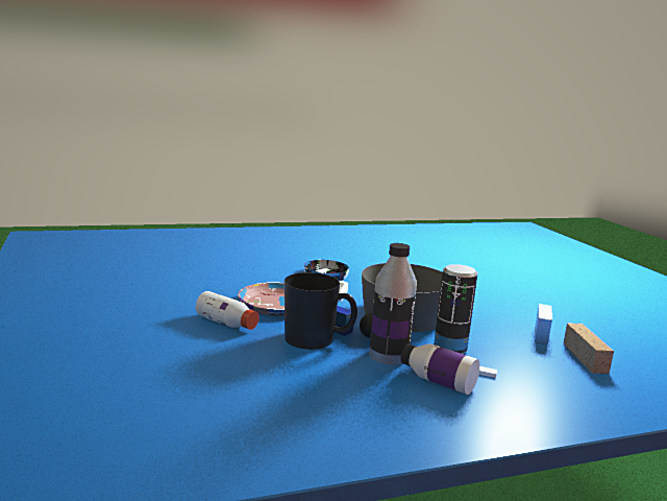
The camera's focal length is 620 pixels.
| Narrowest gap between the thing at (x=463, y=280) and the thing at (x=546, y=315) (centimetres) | 13 |
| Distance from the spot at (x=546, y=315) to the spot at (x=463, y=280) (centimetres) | 20 |
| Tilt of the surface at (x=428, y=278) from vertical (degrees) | 7 |
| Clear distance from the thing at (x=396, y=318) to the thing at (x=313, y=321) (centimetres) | 3 |
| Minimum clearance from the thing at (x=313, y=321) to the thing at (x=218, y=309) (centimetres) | 5 |
